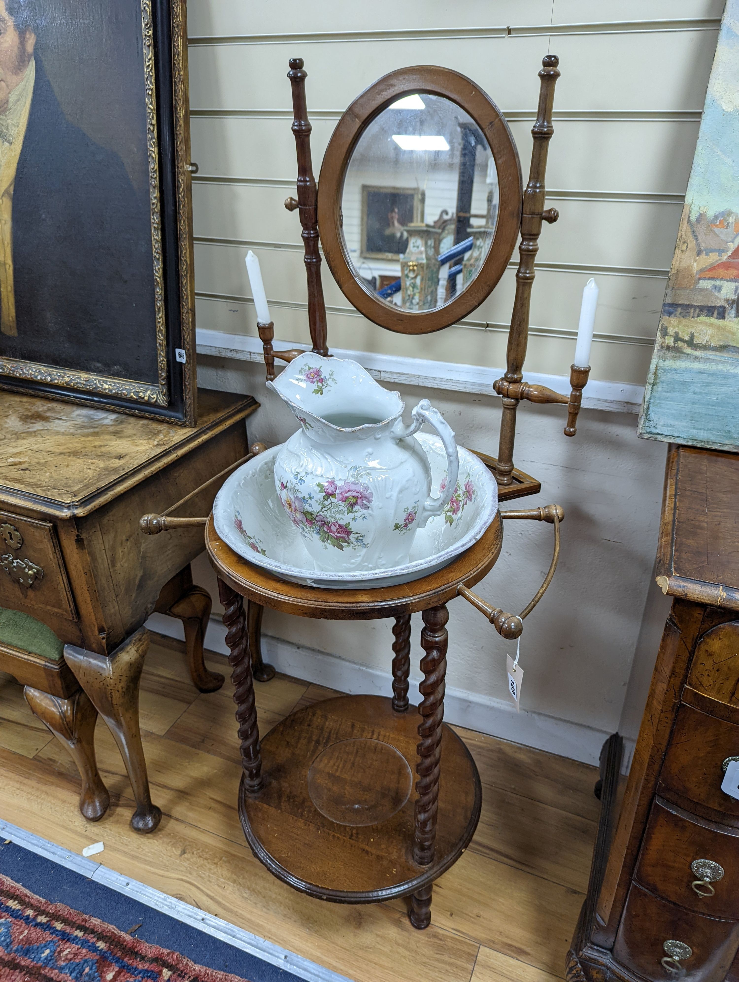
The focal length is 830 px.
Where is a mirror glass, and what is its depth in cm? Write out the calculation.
Position in the image: (420, 202)
Endpoints: (410, 308), (428, 94)
Size in the image = √((428 - 410)² + (308 - 94)²) = 215 px
Physical size ≈ 33.0 cm
Depth = focal length × physical size / size in the image = 830 × 33.0 / 215 = 127.4 cm
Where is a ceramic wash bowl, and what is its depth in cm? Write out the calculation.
Position in the image: (288, 549)
Endpoints: (217, 529), (494, 516)
Size in the image = √((494 - 217)² + (529 - 516)²) = 277 px
Physical size ≈ 41.6 cm
Depth = focal length × physical size / size in the image = 830 × 41.6 / 277 = 124.6 cm
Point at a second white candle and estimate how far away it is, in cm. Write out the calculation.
Position in the image: (257, 289)
Endpoints: (249, 249), (265, 323)
Size in the image = √((265 - 249)² + (323 - 249)²) = 76 px
Physical size ≈ 12.4 cm
Depth = focal length × physical size / size in the image = 830 × 12.4 / 76 = 135.4 cm
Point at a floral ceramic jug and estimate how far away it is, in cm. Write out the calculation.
Position in the image: (355, 465)
Endpoints: (320, 356), (387, 568)
Size in the image = √((387 - 320)² + (568 - 356)²) = 222 px
Physical size ≈ 29.8 cm
Depth = focal length × physical size / size in the image = 830 × 29.8 / 222 = 111.4 cm
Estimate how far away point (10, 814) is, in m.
1.588
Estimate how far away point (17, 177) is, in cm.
144.3
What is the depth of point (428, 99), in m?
1.206
